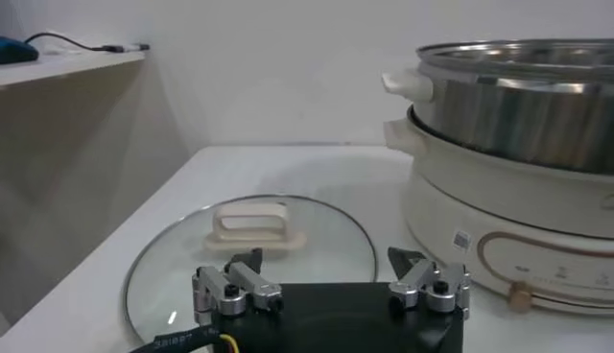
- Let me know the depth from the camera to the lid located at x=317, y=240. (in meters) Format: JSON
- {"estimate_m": 0.403}
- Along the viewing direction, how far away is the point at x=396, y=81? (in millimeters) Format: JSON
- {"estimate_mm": 327}
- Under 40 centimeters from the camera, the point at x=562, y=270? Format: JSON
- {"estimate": true}
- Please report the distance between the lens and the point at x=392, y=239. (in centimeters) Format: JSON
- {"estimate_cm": 40.5}
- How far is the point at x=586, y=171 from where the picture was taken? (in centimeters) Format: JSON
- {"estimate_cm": 22.6}
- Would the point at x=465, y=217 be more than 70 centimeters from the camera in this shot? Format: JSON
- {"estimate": false}
